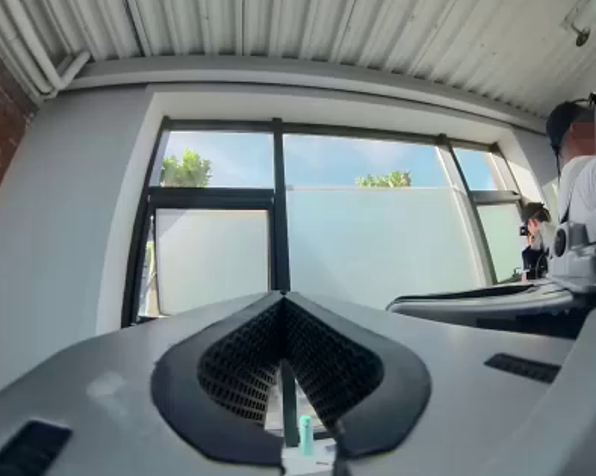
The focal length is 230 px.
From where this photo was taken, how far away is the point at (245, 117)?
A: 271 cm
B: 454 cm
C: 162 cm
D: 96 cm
C
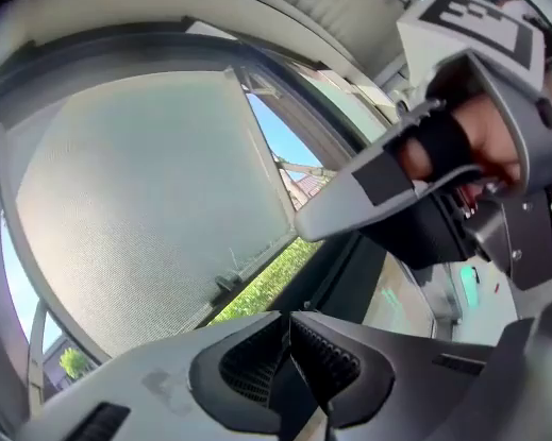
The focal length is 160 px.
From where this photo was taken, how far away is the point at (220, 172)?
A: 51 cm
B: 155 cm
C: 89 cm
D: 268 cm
A
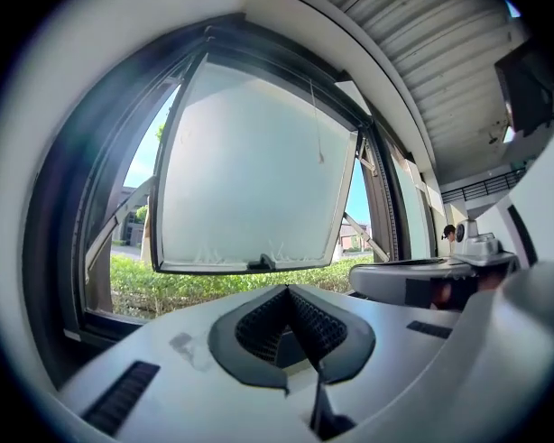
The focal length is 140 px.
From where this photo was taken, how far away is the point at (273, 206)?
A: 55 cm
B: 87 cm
A
